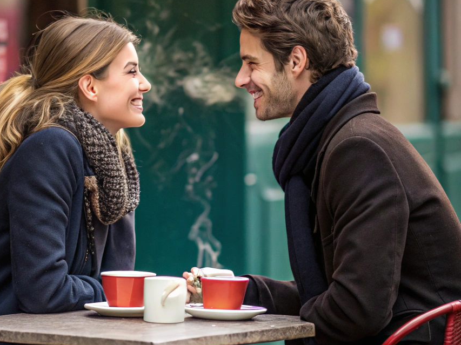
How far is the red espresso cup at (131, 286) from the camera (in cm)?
442.2
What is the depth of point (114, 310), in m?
4.383
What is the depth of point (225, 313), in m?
4.297
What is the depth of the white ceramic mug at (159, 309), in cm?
416.8
